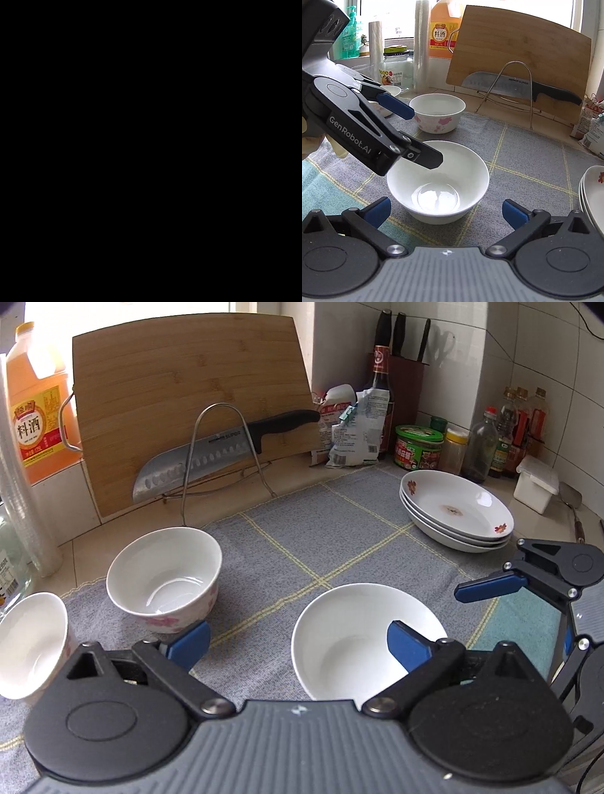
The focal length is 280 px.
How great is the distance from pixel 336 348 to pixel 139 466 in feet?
1.48

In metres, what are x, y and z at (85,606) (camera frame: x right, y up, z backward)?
(-0.228, -0.054, -0.235)

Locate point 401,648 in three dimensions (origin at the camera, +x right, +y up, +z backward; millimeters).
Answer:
(50, -45, -126)

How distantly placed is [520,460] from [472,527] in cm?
44.4

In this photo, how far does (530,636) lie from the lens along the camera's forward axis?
22.5cm

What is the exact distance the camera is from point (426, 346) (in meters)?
0.47

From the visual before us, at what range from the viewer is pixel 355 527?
36.0 cm

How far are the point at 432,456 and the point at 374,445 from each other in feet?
0.40

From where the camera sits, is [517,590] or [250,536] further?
[250,536]

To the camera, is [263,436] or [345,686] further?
[263,436]

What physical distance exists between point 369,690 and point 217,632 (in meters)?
0.14

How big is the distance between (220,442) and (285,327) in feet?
0.80

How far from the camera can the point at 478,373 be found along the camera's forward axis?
1.345 feet

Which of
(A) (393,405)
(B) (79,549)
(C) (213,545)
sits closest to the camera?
(C) (213,545)

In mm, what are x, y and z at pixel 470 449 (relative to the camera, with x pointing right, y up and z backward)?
(372, 229, -496)

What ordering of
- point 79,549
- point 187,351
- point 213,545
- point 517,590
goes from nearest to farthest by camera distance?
point 517,590 < point 213,545 < point 187,351 < point 79,549

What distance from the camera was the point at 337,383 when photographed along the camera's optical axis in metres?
0.51

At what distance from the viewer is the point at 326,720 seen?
5.2cm

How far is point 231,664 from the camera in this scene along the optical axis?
0.693 ft

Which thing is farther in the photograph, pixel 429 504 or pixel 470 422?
pixel 470 422

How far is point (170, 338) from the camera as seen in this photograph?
0.851 feet

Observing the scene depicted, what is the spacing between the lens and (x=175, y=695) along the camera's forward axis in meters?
0.07

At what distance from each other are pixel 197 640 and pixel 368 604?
134 millimetres
